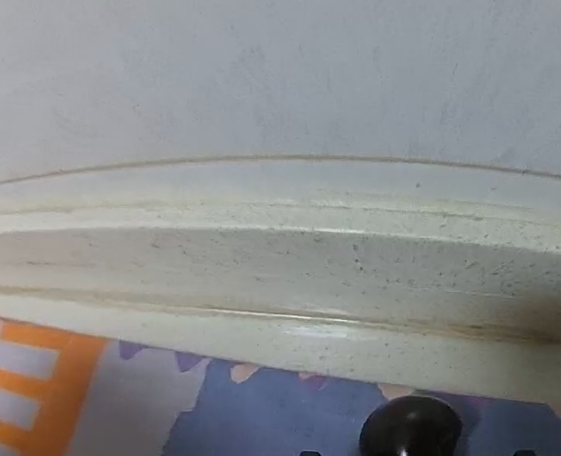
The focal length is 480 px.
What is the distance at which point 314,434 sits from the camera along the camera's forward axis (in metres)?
0.141

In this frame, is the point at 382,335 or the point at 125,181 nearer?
the point at 382,335

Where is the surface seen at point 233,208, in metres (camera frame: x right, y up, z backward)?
(-0.017, 0.007, -0.174)

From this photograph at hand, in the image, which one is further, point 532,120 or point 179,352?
point 179,352

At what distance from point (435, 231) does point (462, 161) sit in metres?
0.024

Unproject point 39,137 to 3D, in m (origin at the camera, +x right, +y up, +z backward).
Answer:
(-0.110, 0.045, -0.194)

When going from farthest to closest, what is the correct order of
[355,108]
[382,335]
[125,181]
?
[125,181] → [382,335] → [355,108]

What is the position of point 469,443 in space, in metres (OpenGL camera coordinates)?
(0.056, -0.065, -0.126)

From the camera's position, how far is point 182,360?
175mm

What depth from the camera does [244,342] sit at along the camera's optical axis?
0.178m

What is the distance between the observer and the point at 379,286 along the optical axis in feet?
0.538

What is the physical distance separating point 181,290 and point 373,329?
3.26 inches

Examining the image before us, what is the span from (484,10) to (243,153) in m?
0.092

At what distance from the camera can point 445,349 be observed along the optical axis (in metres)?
0.158

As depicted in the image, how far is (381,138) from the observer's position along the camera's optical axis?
0.482ft

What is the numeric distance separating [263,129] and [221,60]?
2.8cm

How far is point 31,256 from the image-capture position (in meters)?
0.226

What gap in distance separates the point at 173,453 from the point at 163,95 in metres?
0.121

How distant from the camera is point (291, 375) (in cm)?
15.9

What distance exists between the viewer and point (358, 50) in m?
0.132

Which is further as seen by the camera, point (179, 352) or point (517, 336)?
point (179, 352)

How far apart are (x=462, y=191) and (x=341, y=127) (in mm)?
44

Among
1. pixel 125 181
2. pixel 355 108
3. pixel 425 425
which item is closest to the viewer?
pixel 425 425
